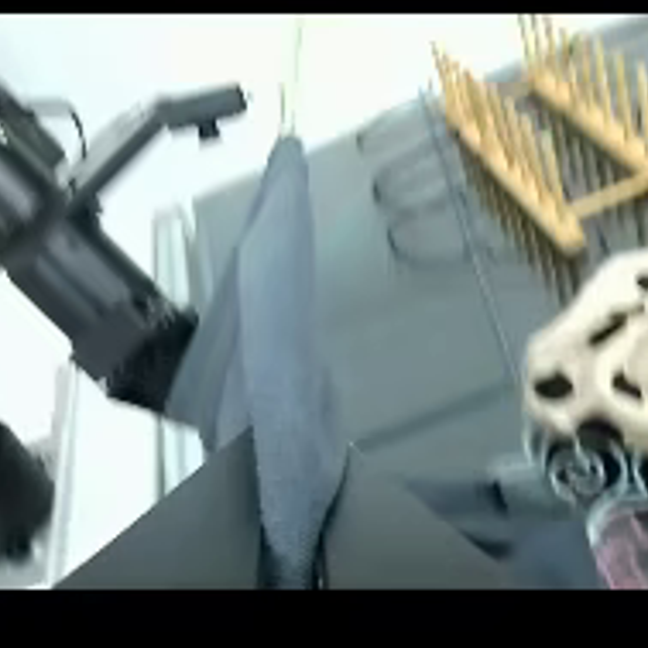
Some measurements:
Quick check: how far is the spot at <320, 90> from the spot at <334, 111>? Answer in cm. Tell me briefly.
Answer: Close to 3.8 cm.
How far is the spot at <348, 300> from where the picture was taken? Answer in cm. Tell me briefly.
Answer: 81.2 cm or so.
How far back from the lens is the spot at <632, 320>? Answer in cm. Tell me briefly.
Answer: The spot at <632, 320> sits about 49.8 cm away.
